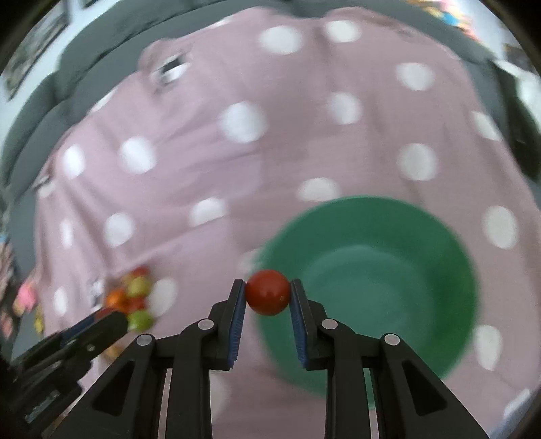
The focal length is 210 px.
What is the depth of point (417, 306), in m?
0.171
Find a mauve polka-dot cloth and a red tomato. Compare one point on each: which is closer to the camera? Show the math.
Mauve polka-dot cloth: at (277, 116), depth ≈ 30.6 cm
Red tomato: at (267, 291), depth ≈ 10.0 cm
Depths: 10.0 < 30.6
Closer to the camera: red tomato
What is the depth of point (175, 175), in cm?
32.3
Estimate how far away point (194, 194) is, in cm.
35.3
